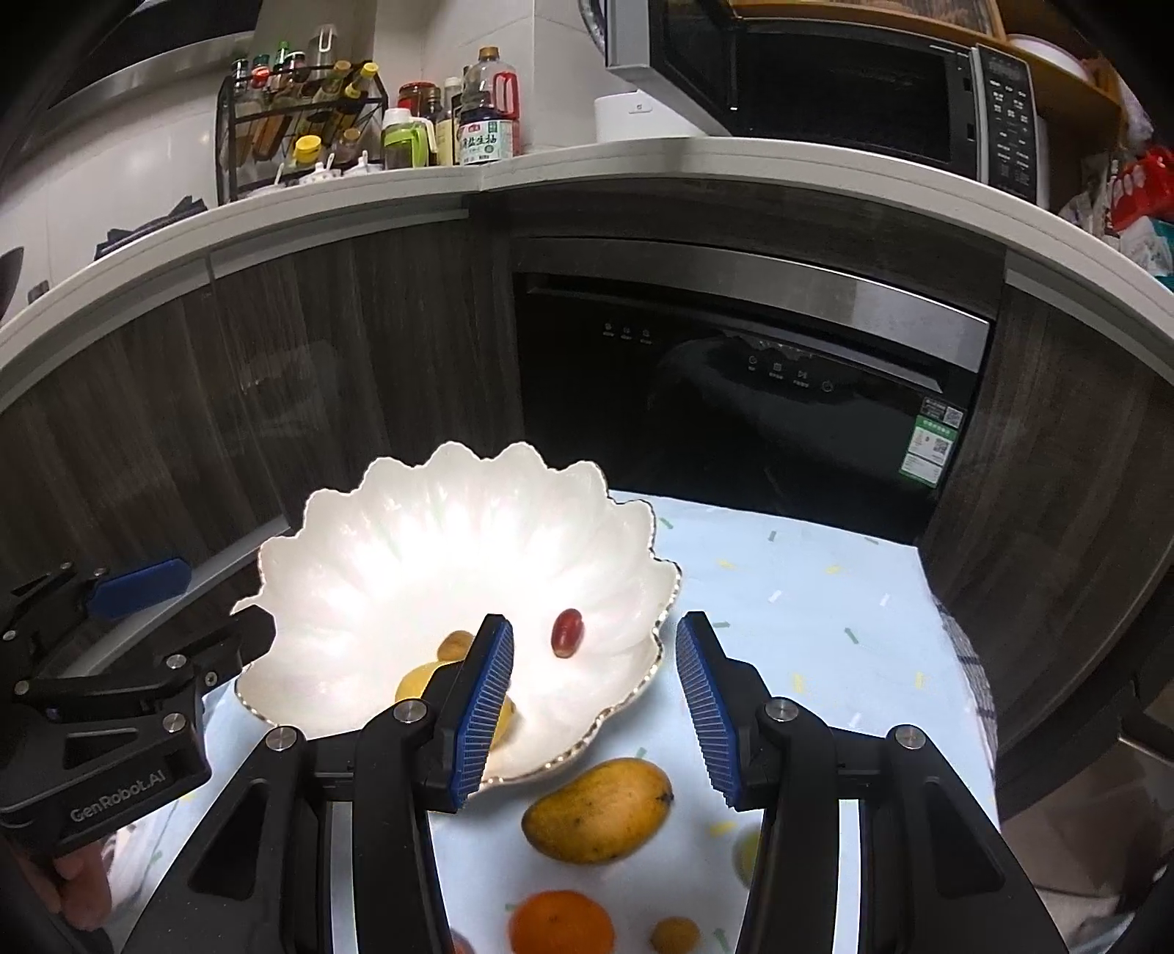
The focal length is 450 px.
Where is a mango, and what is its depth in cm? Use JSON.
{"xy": [599, 809], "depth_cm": 17.7}
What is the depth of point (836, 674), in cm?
25.9
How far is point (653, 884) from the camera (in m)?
0.166
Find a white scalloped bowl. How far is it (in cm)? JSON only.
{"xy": [441, 544], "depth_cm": 35.0}
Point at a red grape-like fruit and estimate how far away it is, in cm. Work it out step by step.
Pixel: (567, 633)
Endpoints: (564, 658), (571, 608)
Span in pixels = √((571 - 564)² + (658 - 608)²) = 50 px
Physical span ≈ 3.3 cm
Distance = focal length × physical span / span in pixels = 450 × 3.3 / 50 = 29.7 cm
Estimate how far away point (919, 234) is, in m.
0.254
